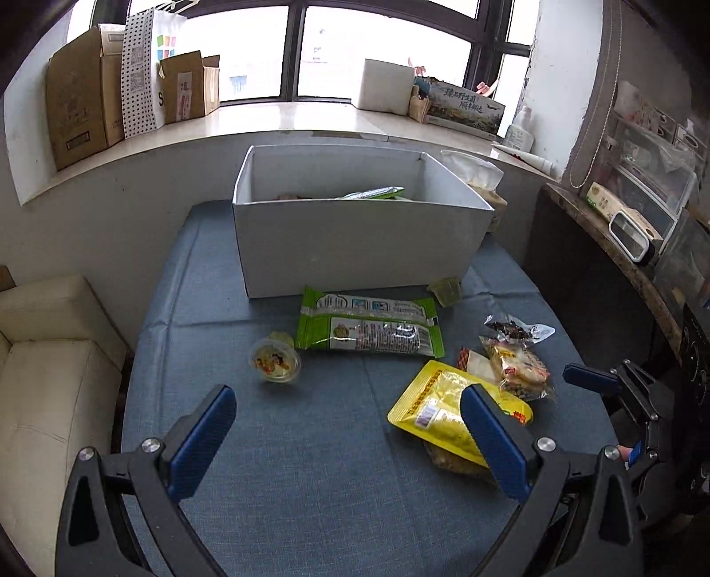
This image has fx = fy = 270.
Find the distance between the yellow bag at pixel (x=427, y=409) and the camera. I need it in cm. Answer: Approximately 21 centimetres
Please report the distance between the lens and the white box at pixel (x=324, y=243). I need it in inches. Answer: Approximately 10 inches
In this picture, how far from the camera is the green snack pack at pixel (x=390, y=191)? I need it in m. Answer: Approximately 0.36 metres
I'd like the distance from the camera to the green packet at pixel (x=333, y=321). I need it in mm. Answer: Approximately 271 millimetres
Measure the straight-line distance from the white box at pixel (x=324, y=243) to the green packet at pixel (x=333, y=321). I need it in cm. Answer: Approximately 8 centimetres
